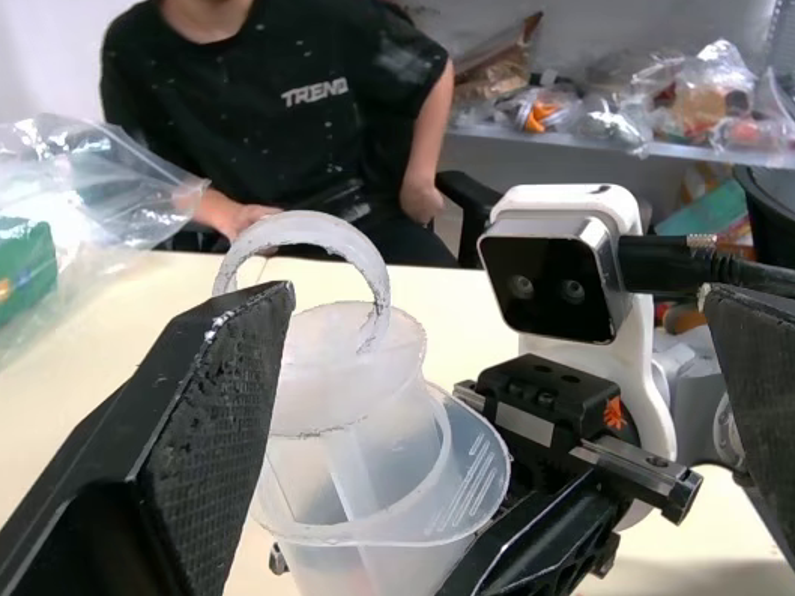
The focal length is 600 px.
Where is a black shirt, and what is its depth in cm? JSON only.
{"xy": [268, 110], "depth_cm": 90.5}
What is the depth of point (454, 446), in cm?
13.2
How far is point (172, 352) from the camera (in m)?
0.070
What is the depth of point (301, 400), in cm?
11.8
